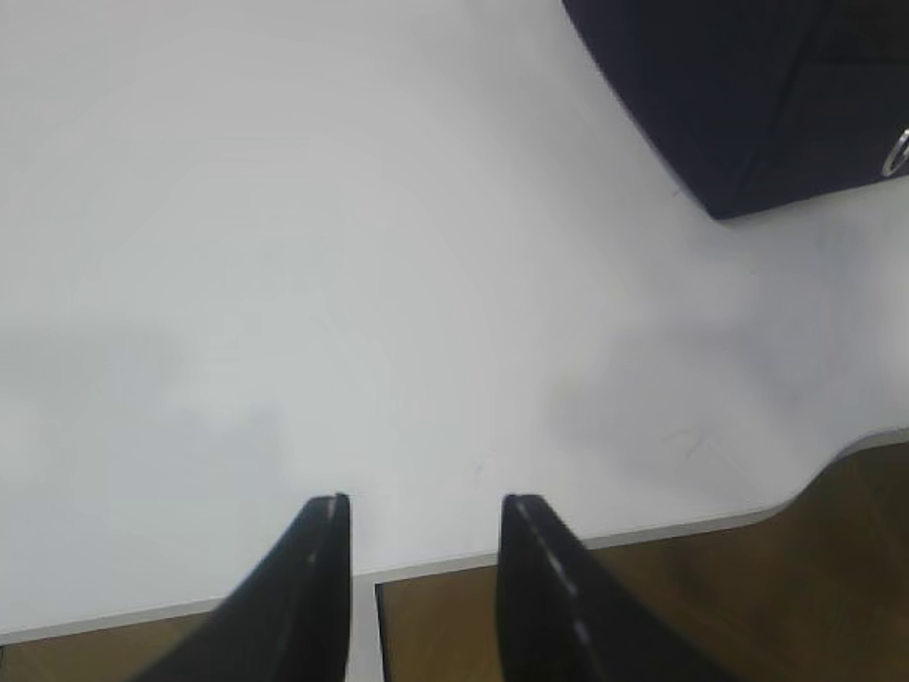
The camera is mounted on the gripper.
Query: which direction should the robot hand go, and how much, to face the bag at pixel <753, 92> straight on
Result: Jog 13cm right and 6cm up.
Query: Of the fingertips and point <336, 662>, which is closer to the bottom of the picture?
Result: Point <336, 662> is closer to the bottom edge than the fingertips.
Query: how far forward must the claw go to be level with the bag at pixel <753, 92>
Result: About 22cm.
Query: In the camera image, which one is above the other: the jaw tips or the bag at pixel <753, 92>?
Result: The bag at pixel <753, 92> appears above the jaw tips in the camera image.
